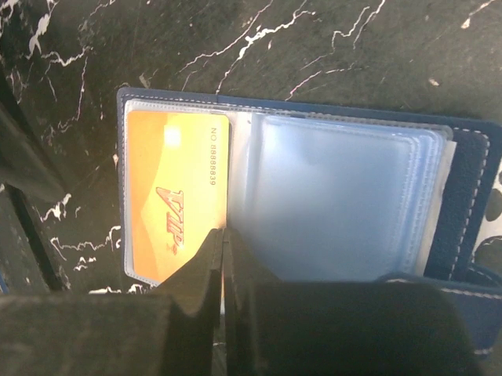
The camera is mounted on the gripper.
[request] Distance, please: fingertips to the card holder at (480, 293). I need it in meters. Roughly is fine.
[reply] 0.10
[request] what's the forward distance to the orange-tan card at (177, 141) from the fingertips along the tool axis
I need it in meters. Roughly is fine.
[reply] 0.03
[request] In which lateral direction, left or right, does the orange-tan card sit relative to the gripper?
[reply] left
